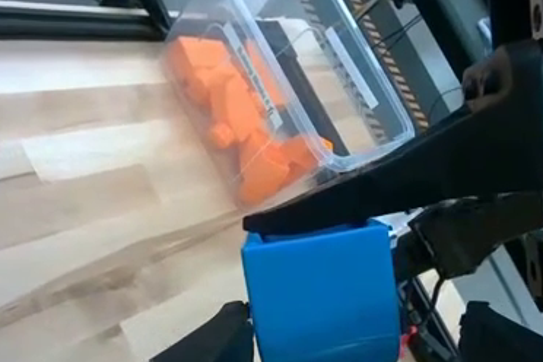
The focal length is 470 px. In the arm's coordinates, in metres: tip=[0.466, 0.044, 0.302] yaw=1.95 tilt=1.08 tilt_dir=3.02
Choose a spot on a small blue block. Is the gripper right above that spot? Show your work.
Small blue block: at (318, 317)
Where the gripper would land: (355, 324)
Error right in the image ≈ -0.007 m
Error up in the image ≈ 0.002 m
Image right, in the arm's axes = (cos(yaw), sin(yaw)) = (cos(1.95), sin(1.95)) = (-0.370, 0.929)
Image up, in the arm's axes = (-sin(yaw), cos(yaw)) = (-0.929, -0.370)
Move = error right × image right + error up × image up = -0.007 × (-0.370, 0.929) + 0.002 × (-0.929, -0.370) = (0.001, -0.007) m
New position = tip + move = (0.466, 0.044) + (0.001, -0.007) = (0.467, 0.037) m
Distance to move = √(0.001² + (-0.007)²) = 0.007 m
Lined up (within 0.02 m)? 0.007 < 0.02, so yes
